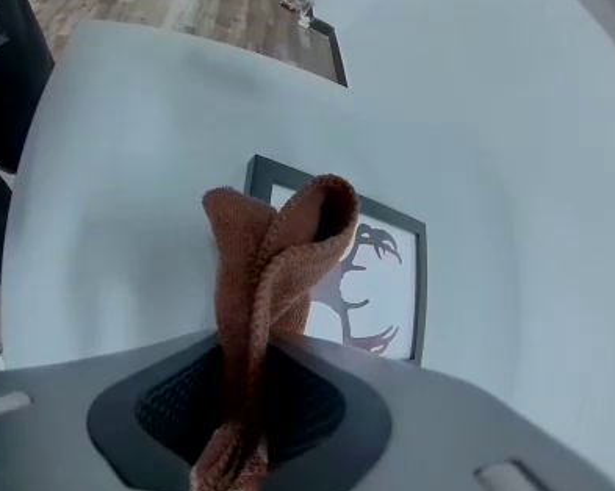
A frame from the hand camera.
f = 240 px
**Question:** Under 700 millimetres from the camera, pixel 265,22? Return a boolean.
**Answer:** false

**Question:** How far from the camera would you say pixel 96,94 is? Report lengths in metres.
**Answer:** about 0.093 metres

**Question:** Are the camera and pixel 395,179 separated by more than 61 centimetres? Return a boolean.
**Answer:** false

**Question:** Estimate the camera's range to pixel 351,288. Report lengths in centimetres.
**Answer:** about 19.1 centimetres

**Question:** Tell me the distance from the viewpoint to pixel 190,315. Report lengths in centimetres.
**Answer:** about 12.1 centimetres

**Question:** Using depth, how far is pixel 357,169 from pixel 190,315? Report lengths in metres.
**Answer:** about 0.180 metres

